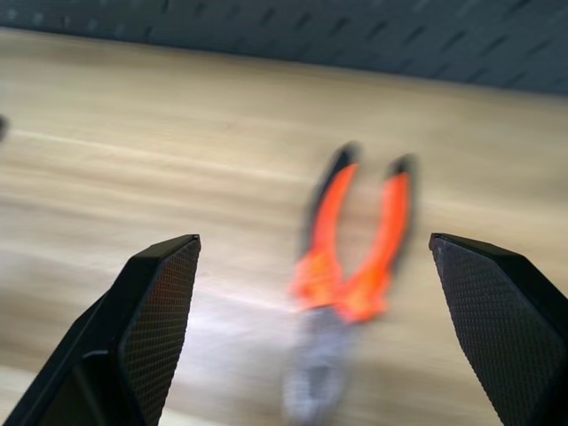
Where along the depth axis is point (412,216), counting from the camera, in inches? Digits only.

8.2

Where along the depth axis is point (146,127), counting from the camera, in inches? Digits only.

9.7

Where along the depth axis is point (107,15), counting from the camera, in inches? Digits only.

9.9

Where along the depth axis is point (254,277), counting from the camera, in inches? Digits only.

7.8

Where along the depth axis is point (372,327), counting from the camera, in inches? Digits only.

7.1

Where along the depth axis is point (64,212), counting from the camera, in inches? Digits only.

8.6

